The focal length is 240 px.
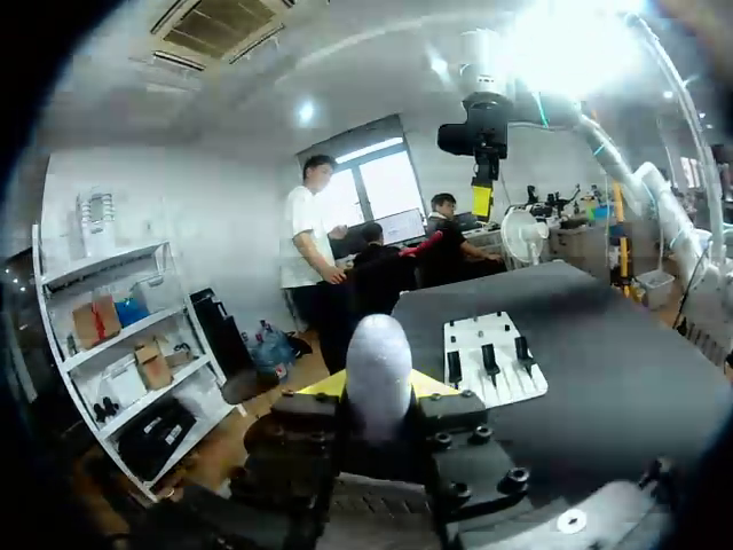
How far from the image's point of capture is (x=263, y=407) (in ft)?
5.21

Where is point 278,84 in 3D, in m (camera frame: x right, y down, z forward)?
(-0.965, -1.921, 1.627)

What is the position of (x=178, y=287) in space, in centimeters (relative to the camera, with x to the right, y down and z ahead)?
(-154.4, 5.3, 139.7)

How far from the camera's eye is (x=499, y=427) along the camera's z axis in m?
0.23

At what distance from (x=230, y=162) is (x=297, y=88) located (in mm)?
1245

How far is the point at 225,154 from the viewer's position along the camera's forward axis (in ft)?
7.33

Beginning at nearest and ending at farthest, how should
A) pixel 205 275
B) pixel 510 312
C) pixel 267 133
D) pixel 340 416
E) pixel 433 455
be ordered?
pixel 433 455 < pixel 340 416 < pixel 510 312 < pixel 205 275 < pixel 267 133

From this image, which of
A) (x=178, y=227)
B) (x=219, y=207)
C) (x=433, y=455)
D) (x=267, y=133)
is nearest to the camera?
(x=433, y=455)

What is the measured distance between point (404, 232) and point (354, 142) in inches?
58.71

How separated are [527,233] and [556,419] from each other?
1.26 metres

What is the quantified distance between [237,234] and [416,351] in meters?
2.62

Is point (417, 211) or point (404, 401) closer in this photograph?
point (404, 401)

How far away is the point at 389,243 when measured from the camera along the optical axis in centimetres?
288.4

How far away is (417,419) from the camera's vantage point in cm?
8.0

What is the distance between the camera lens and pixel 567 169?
208.1cm

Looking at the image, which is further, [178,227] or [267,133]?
[267,133]

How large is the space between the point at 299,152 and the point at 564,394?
12.720ft

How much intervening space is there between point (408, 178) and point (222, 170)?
2375 millimetres

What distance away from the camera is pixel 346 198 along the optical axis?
329.6 cm

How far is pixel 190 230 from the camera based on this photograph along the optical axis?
1781 millimetres

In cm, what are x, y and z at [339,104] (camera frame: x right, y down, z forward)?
(-44.3, -205.9, 226.1)

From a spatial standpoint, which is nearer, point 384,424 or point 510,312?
point 384,424

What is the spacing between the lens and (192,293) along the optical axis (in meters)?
1.71
